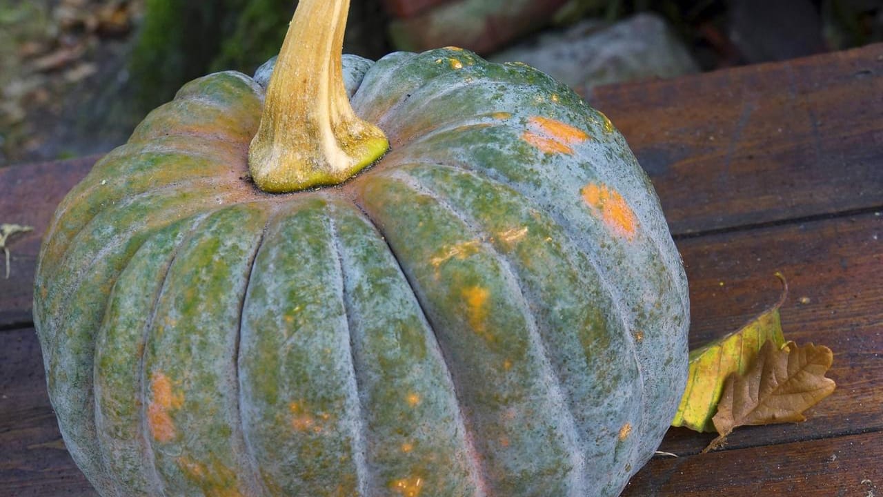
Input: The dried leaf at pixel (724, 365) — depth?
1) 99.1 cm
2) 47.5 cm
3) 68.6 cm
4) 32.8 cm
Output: 3
